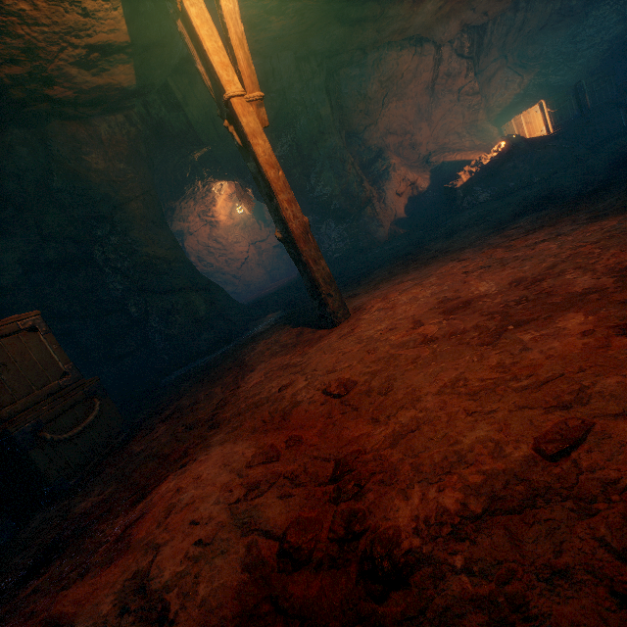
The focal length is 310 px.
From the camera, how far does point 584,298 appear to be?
199cm

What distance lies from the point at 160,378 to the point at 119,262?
2.69 metres

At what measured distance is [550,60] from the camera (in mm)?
10695

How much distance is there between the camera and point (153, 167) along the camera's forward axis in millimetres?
7398

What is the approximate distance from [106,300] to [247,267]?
1035 cm

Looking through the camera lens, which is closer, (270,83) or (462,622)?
(462,622)

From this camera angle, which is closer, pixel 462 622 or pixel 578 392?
pixel 462 622

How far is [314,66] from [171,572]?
383 inches

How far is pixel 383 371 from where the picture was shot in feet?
7.50

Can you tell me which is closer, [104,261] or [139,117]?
[139,117]

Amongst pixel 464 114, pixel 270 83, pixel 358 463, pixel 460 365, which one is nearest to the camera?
pixel 358 463

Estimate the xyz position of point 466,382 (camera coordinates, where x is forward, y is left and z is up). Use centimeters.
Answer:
(173, -85, -38)

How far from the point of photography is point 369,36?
819cm

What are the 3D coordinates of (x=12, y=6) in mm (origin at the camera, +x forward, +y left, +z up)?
(3350, 3219, 3282)

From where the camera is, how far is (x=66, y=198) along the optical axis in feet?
20.3

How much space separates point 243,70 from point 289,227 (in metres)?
1.70

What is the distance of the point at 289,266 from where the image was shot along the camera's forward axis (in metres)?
17.9

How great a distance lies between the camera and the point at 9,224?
5738 millimetres

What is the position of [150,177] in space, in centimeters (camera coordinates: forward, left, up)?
(682, 355, 295)

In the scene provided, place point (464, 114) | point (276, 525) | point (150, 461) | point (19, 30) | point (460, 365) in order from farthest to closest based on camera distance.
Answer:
point (464, 114), point (19, 30), point (150, 461), point (460, 365), point (276, 525)

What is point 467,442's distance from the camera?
1.32 meters

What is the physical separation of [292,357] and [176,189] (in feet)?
31.7

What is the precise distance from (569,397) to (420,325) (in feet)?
5.02
